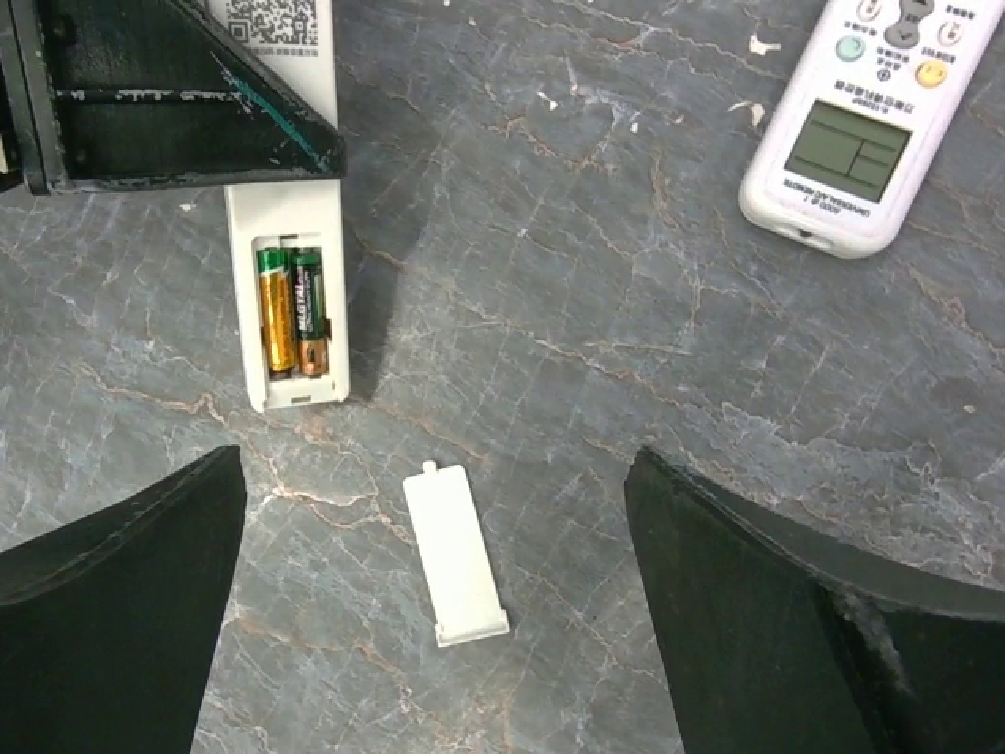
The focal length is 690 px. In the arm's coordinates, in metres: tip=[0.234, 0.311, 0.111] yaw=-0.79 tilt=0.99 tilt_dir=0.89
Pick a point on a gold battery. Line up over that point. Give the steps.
Gold battery: pixel (275, 280)
Spot straight below the gripper: (486, 454)
Gap right in the image ~ -0.061 m
Gap up in the image ~ 0.056 m
Image right, in the arm's axes = (cos(yaw), sin(yaw)) = (cos(-0.79), sin(-0.79)) = (0.704, -0.710)
Image up, in the arm's axes = (-sin(yaw), cos(yaw)) = (0.710, 0.704)
Move = gap right * image right + gap up * image up = -0.061 * (0.704, -0.710) + 0.056 * (0.710, 0.704) = (-0.003, 0.083) m
Goal = tip + move = (0.234, 0.311) + (-0.003, 0.083) = (0.231, 0.394) m
Length of the move = sqrt((-0.003)**2 + 0.083**2) = 0.083 m
Lined up to begin with (within 0.02 m)? 0.083 >= 0.02, so no
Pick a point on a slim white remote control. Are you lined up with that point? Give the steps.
Slim white remote control: pixel (895, 51)
Spot straight below the gripper: (486, 454)
Gap right in the image ~ 0.135 m
Gap up in the image ~ 0.126 m
Image right, in the arm's axes = (cos(yaw), sin(yaw)) = (cos(-0.79), sin(-0.79)) = (0.704, -0.710)
Image up, in the arm's axes = (-sin(yaw), cos(yaw)) = (0.710, 0.704)
Move = gap right * image right + gap up * image up = 0.135 * (0.704, -0.710) + 0.126 * (0.710, 0.704) = (0.184, -0.007) m
Goal = tip + move = (0.234, 0.311) + (0.184, -0.007) = (0.418, 0.304) m
Length of the move = sqrt(0.184**2 + (-0.007)**2) = 0.184 m
Lined up (within 0.02 m)? 0.184 >= 0.02, so no
